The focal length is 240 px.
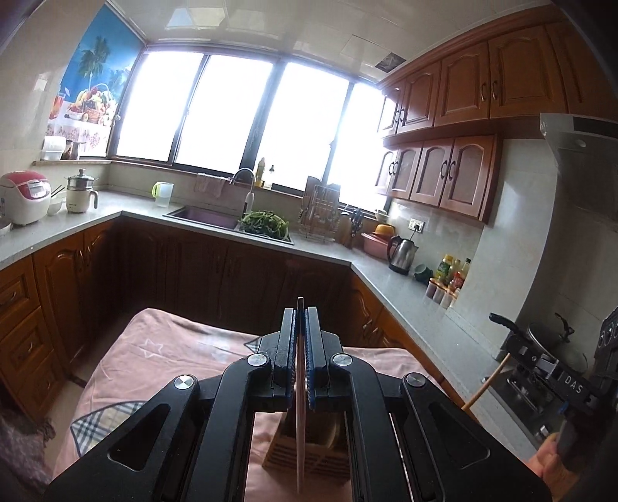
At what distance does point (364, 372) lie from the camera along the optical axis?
7.3 centimetres

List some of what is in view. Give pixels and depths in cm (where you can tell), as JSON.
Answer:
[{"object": "wok", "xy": [549, 344]}, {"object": "grey counter", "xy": [406, 297], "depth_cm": 103.7}, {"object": "thin reddish chopstick", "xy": [299, 425]}, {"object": "rice cooker", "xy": [25, 197]}, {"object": "kettle", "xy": [402, 253], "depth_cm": 145.8}, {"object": "slatted wooden utensil holder", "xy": [282, 454], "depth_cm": 23.6}]

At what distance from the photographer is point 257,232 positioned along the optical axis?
1.443m

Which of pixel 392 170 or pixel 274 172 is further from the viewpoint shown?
pixel 274 172

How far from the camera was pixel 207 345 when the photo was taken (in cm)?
49.8

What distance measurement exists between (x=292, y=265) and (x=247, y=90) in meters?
1.544

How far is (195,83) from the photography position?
5.066 feet

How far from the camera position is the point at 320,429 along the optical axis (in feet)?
0.866

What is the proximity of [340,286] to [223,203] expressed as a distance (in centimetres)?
103.4

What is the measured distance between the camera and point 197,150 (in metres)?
1.765

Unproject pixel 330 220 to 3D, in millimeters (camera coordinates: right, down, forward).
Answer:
(240, -238, 1699)

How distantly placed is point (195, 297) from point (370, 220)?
1.456 meters

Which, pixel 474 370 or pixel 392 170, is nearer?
pixel 474 370

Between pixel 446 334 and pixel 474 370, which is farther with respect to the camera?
pixel 446 334

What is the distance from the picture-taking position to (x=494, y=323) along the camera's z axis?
663 millimetres

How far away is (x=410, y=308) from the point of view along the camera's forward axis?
3.003 feet

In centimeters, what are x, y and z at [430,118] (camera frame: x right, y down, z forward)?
(74.7, -75.6, 102.5)

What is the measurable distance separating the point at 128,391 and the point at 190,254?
1.041 meters
